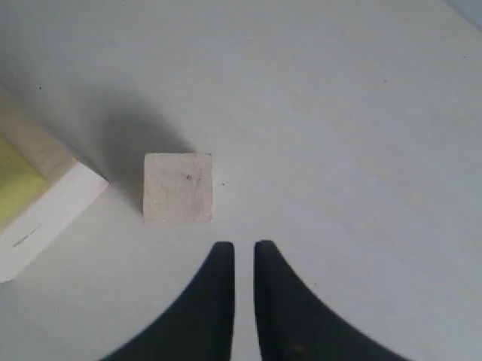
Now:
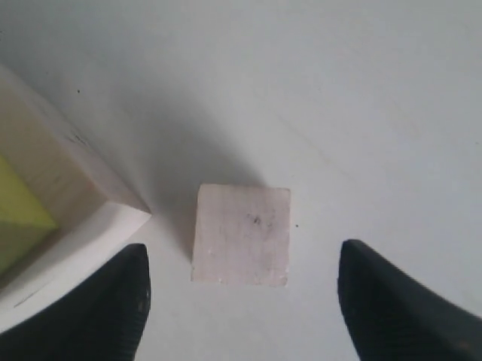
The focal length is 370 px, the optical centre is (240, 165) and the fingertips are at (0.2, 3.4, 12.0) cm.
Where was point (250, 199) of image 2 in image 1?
[183, 163]
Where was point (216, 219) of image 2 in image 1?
[158, 178]
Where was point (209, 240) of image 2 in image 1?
[154, 193]
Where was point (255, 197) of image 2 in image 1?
[186, 161]
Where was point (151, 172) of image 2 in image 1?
[106, 150]
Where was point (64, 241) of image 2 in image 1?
[48, 194]
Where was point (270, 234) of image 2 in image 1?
[199, 186]
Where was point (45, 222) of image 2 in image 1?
[38, 177]
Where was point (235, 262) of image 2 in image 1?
[174, 207]
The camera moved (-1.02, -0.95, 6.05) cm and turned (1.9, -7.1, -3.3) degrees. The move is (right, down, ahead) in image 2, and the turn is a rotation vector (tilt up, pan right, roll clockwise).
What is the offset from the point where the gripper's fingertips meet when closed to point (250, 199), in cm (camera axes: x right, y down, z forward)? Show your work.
In image 1: (183, 163)
Lens distortion: small
Without the rotation = (183, 163) rotated by (-1.9, 7.1, 3.3) degrees = (229, 173)
Disparity in y = 173 − 199 = -26 px
Pixels from centre = 173 − 165 = 8 px
Depth = (focal length × move down − pixels from centre × move ahead) / disparity = (370 × (-0.95) − 8 × 6.05) / (-26) = (-351.5 − 48.4) / (-26) = -399.9 / (-26) = 15.4 cm
Right of the camera = (x − centre x) × depth / focal length = (250 − 240) × 15.4 / 370 = 0.4 cm
Down from the camera = (y − centre y) × depth / focal length = (199 − 165) × 15.4 / 370 = 1.4 cm
From the fingertips = (right, down, depth) − fingertips = (0.4, 1.4, 15.4) − (0.2, 3.4, 12.0) = (0.2, -2.0, 3.4) cm
Between the fingers? no
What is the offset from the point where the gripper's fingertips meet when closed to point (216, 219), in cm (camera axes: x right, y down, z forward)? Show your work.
In image 1: (158, 178)
Lens distortion: small
Without the rotation = (158, 178) rotated by (-1.9, 7.1, 3.3) degrees = (204, 187)
Disparity in y = 187 − 219 = -32 px
Pixels from centre = 187 − 165 = 22 px
Depth = (focal length × move down − pixels from centre × move ahead) / disparity = (370 × (-0.95) − 22 × 6.05) / (-32) = (-351.5 − 133.1) / (-32) = -484.6 / (-32) = 15.1 cm
Right of the camera = (x − centre x) × depth / focal length = (216 − 240) × 15.1 / 370 = -1.0 cm
Down from the camera = (y − centre y) × depth / focal length = (219 − 165) × 15.1 / 370 = 2.2 cm
From the fingertips = (right, down, depth) − fingertips = (-1.0, 2.2, 15.1) − (0.2, 3.4, 12.0) = (-1.2, -1.2, 3.1) cm
Between the fingers? no
